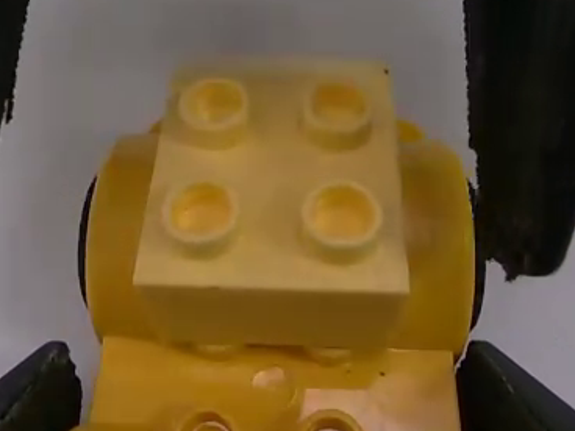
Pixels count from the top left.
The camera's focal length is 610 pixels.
Query: If the pale yellow four-stud brick seen at (274, 153) is struck on the side facing away from the orange-yellow block seen at (127, 388), which way does it get knocked from the camera's view, right or left?
Result: left
Query: Cropping away the upper part of the picture bit by bit, which of the pale yellow four-stud brick seen at (274, 153) or the orange-yellow block seen at (127, 388) is the last to remain?
Result: the orange-yellow block
Query: Were the wrist camera rolled upside down about its lens axis, would the pale yellow four-stud brick seen at (274, 153) show up to the right or left of the orange-yellow block seen at (127, 388)?
Result: left
